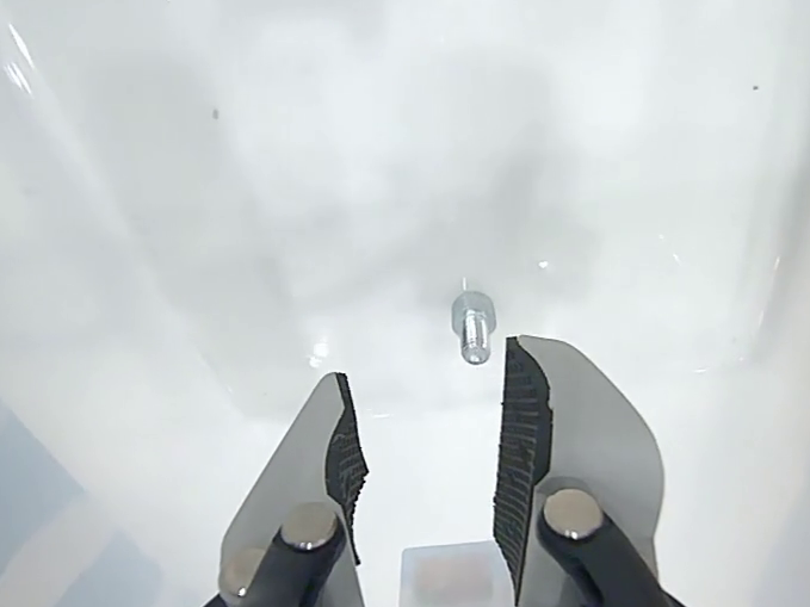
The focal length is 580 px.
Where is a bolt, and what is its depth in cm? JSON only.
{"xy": [472, 324], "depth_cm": 15.9}
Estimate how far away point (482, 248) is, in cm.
15.2
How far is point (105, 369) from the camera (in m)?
0.163
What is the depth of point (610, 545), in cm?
8.2
